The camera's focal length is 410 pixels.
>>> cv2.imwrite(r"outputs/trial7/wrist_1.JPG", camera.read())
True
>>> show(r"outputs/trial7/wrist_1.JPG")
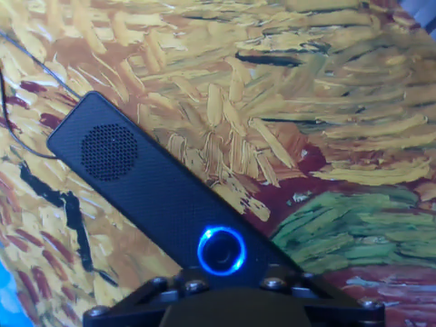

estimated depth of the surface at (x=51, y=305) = 35.9cm
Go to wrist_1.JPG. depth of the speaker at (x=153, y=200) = 31.0cm
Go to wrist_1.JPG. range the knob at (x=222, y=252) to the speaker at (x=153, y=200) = 6.4cm
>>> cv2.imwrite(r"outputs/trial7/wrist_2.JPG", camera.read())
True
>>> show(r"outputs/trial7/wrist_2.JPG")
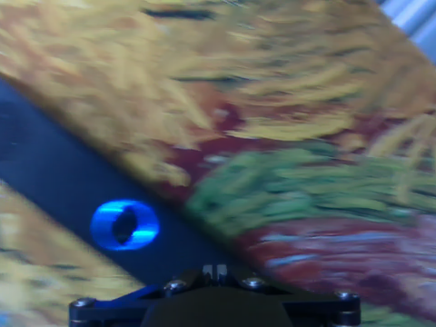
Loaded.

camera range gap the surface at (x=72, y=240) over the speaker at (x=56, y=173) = 5.6cm
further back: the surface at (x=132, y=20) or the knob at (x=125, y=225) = The surface at (x=132, y=20)
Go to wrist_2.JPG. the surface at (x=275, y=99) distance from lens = 35.0cm
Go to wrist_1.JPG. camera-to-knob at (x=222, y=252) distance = 30.3cm
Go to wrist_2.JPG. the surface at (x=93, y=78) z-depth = 34.3cm
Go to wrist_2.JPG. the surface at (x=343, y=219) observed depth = 35.6cm
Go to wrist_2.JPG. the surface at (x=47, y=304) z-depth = 34.7cm
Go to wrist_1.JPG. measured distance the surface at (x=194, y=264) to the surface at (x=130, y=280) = 8.3cm
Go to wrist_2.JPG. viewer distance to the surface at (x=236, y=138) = 34.9cm
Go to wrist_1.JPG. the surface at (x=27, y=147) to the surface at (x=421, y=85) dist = 35.7cm
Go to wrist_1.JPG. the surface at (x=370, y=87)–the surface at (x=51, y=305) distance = 33.8cm
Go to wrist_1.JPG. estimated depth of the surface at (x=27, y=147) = 37.3cm
